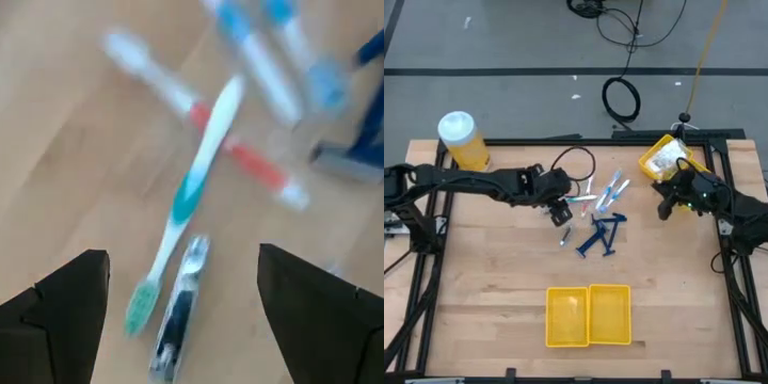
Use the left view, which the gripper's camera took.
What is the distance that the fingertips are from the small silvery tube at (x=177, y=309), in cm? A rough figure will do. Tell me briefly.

About 9 centimetres.

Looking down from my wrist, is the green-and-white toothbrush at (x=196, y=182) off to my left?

No

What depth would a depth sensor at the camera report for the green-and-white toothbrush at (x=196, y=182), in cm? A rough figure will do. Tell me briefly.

Close to 19 centimetres.

